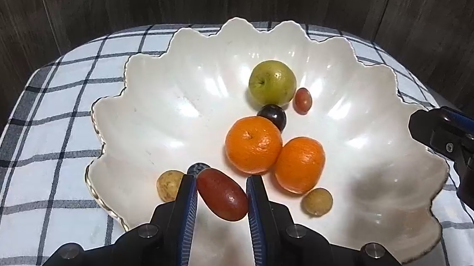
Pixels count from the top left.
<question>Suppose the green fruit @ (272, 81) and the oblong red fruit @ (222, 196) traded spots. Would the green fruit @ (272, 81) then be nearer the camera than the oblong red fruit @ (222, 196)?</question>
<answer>Yes</answer>
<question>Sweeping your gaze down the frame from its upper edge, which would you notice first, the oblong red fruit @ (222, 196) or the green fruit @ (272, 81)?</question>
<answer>The green fruit</answer>
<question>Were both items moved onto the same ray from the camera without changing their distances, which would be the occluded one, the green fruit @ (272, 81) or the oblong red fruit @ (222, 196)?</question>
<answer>The green fruit</answer>
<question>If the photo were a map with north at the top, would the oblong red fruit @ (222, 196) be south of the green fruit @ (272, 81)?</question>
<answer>Yes</answer>
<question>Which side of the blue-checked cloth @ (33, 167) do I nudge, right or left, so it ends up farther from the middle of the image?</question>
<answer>Right</answer>
